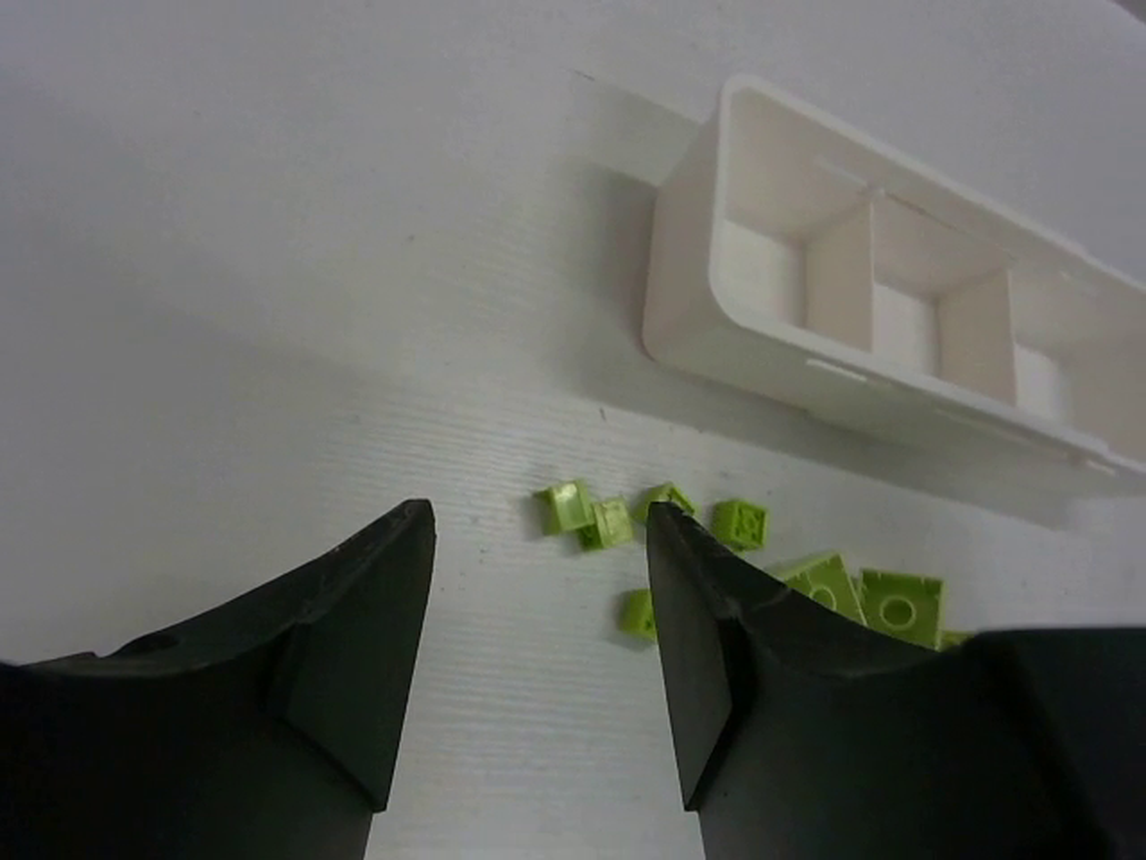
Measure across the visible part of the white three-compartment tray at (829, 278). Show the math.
True size: about 10.5 cm
Opposite edges: (869, 433), (957, 186)
Apparent size = sqrt((957 - 869)^2 + (433 - 186)^2) = 262 px
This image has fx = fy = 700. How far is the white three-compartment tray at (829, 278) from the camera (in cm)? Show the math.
Distance from the camera = focal length * true size / apparent size = 700 * 10.5 / 262 = 28.1 cm
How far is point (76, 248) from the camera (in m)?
0.201
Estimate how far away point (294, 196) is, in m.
0.231
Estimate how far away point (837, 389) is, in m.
0.262
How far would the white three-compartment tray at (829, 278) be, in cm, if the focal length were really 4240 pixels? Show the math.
Distance from the camera = focal length * true size / apparent size = 4240 * 10.5 / 262 = 169.9 cm
